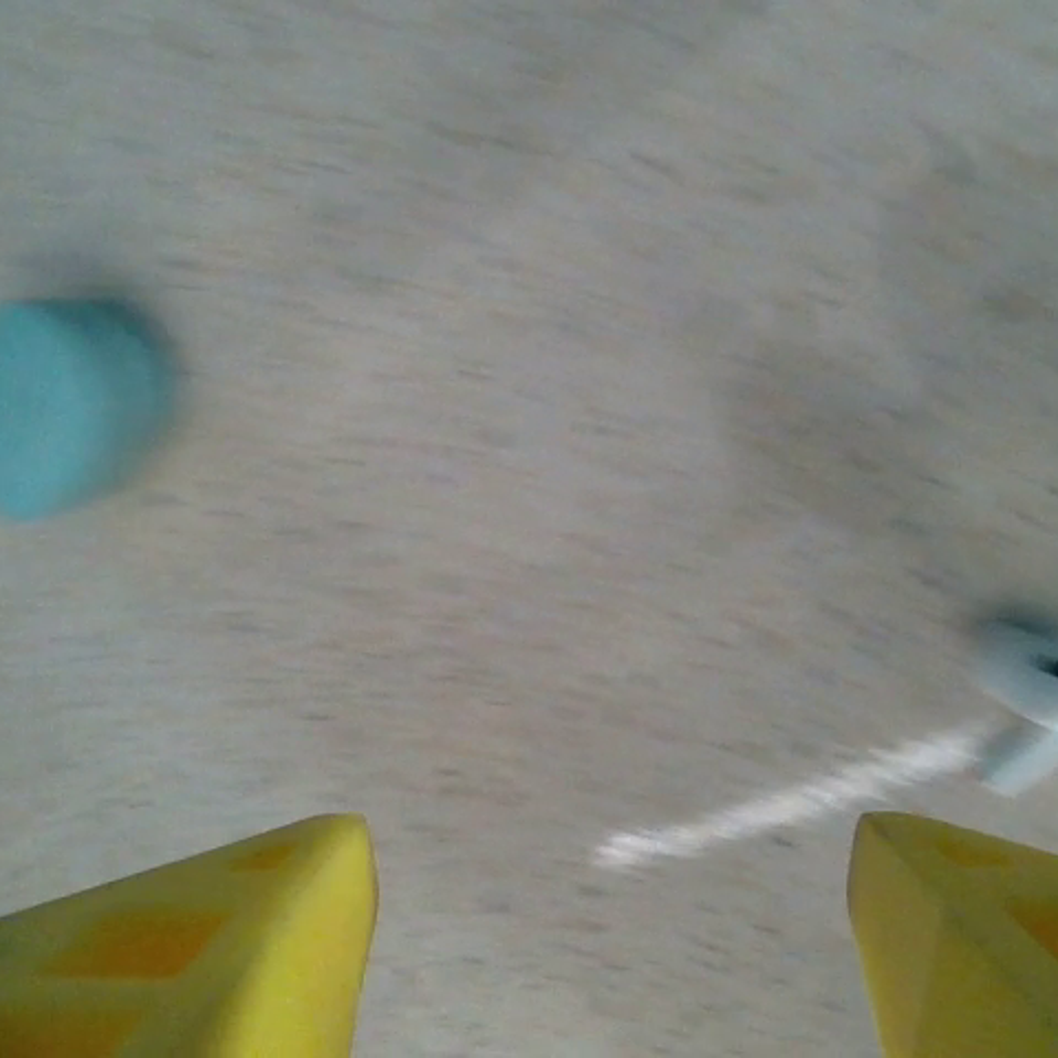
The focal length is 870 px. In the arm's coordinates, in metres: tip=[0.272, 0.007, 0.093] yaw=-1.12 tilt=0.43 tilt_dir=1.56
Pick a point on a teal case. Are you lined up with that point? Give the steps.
Teal case: pixel (58, 408)
Where the gripper would land: (768, 611)
Offset right in the picture: about -0.150 m
Offset up in the picture: about 0.037 m
Picture right, in the arm's axes = (cos(yaw), sin(yaw)) = (cos(-1.12), sin(-1.12)) = (0.436, -0.900)
Picture up, in the arm's axes = (-sin(yaw), cos(yaw)) = (0.900, 0.436)
Move = offset right * picture right + offset up * picture up = -0.150 * (0.436, -0.900) + 0.037 * (0.900, 0.436) = (-0.032, 0.151) m
Target = tip + move = (0.272, 0.007) + (-0.032, 0.151) = (0.240, 0.158) m
Distance to move = sqrt((-0.032)^2 + 0.151^2) = 0.154 m
Lined up (within 0.02 m)? 0.154 >= 0.02, so no
